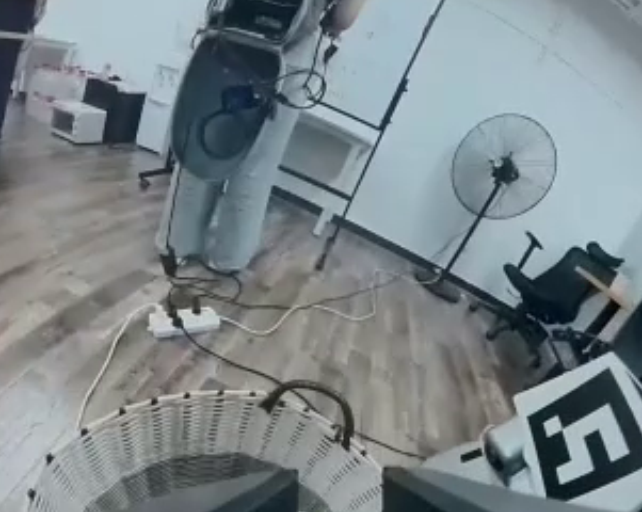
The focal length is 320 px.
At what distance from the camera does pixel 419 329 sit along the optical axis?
1669 mm

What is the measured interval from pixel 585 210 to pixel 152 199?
327.7 centimetres

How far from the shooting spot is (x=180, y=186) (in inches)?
48.39

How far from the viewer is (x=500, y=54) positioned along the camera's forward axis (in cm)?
222.0

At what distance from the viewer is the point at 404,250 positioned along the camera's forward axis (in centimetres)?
279.1

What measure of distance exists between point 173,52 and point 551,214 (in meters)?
3.453

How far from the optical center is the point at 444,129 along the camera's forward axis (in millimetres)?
2457

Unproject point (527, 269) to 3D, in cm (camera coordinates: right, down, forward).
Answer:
(183.7, 6.9, 257.8)

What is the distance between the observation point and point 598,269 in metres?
2.073

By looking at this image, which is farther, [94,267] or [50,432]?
[94,267]

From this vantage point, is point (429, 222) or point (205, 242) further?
point (429, 222)

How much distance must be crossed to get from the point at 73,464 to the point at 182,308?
0.839 metres

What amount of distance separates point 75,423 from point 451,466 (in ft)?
2.612

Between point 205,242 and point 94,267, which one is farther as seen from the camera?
point 205,242

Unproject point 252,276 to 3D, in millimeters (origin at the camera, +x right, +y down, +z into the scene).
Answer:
(-313, 89, 1469)

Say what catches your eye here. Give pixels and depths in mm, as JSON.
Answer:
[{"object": "fan", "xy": [506, 171], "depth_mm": 2100}, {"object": "power strip", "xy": [188, 323], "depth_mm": 965}]

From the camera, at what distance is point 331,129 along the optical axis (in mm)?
2097

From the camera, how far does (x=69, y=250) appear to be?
3.589ft
